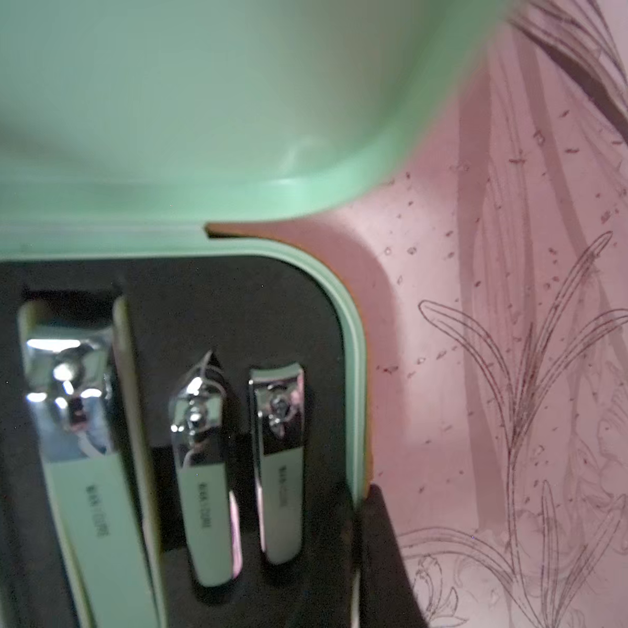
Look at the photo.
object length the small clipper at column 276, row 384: 51mm.
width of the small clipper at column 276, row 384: 12mm.
